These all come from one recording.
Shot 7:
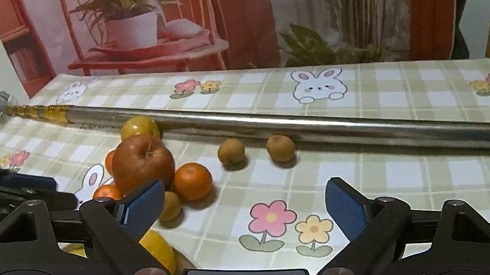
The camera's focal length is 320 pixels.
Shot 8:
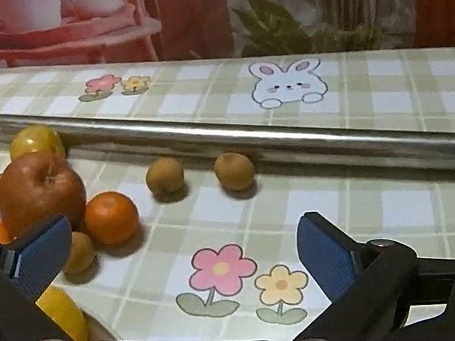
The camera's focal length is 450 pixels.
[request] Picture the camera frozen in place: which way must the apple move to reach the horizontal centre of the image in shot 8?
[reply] right
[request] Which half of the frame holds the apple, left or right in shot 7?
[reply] left
